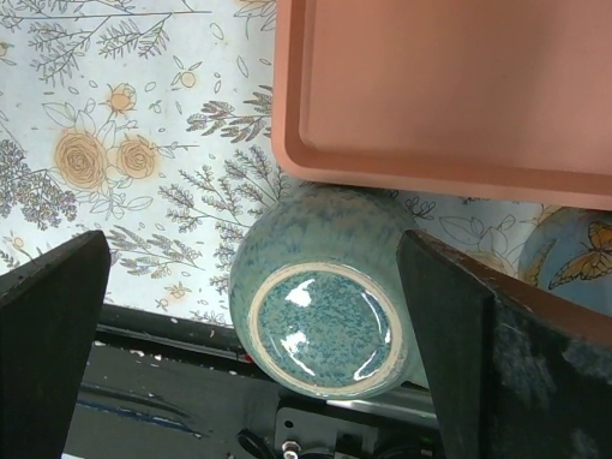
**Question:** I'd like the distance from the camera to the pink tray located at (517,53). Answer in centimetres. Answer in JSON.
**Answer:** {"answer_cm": 24.5}

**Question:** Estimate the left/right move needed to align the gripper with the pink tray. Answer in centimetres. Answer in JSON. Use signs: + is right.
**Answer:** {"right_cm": 12.5}

